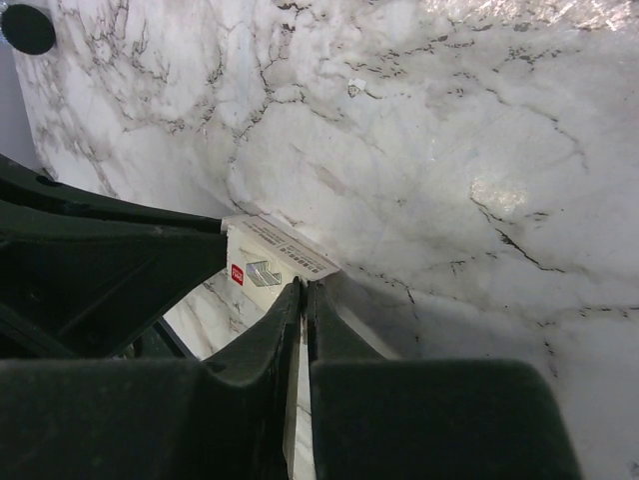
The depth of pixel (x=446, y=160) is 11 cm.
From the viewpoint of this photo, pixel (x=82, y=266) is 15 cm away.
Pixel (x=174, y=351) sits 33 cm from the camera.
